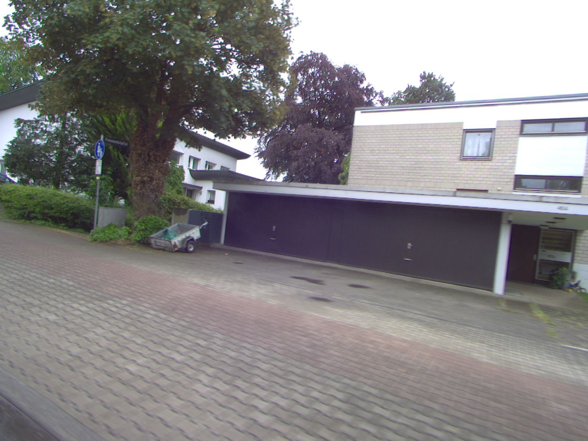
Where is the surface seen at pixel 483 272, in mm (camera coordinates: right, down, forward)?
(5408, 1422, 10365)

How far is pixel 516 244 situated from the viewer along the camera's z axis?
582 inches

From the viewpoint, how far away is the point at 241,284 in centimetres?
718

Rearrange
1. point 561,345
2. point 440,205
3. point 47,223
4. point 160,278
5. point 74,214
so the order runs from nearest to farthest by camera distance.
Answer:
point 561,345 → point 160,278 → point 440,205 → point 47,223 → point 74,214

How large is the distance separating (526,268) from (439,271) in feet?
19.9

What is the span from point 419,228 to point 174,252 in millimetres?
7632

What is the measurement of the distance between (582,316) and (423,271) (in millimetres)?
3922

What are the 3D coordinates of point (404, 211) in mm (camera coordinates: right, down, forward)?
(3510, -285, 11613)

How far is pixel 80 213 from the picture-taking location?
14.6m

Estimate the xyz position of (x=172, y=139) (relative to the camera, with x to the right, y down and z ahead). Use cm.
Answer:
(-402, -259, 1207)

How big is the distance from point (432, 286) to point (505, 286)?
11.3ft

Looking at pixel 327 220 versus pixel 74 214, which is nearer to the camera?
pixel 327 220

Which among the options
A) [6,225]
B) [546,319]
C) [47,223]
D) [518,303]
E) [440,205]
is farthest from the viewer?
[47,223]

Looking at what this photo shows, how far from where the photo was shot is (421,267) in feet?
36.8

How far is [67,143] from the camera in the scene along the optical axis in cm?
1609

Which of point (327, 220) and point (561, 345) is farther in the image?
point (327, 220)

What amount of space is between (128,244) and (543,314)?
11.2 metres

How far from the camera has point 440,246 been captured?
1097 centimetres

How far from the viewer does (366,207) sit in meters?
12.2

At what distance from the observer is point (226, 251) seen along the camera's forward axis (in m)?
13.1

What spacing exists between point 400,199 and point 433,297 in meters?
3.48

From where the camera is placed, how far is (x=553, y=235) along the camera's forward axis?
15441 mm

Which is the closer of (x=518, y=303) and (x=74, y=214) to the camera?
(x=518, y=303)
